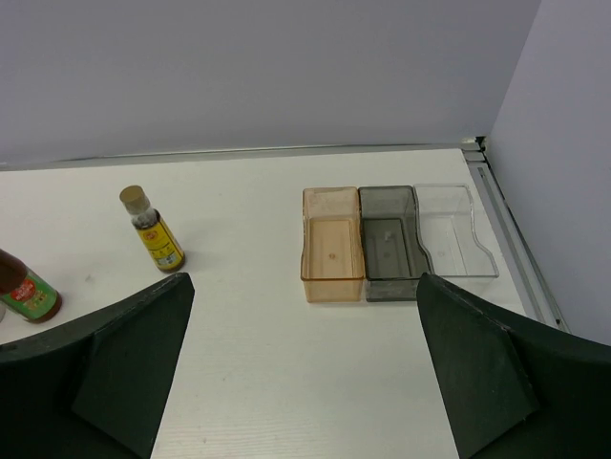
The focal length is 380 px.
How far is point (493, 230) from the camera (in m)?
0.574
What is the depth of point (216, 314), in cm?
51.0
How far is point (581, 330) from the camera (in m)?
0.480
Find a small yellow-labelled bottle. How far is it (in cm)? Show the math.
Pixel: (156, 234)
Endpoints: (139, 235), (163, 221)
Apparent size = sqrt((163 - 139)^2 + (235 - 221)^2) = 28 px
Real size: about 3.5 cm
Depth = focal length * real size / apparent size = 380 * 3.5 / 28 = 47.5 cm
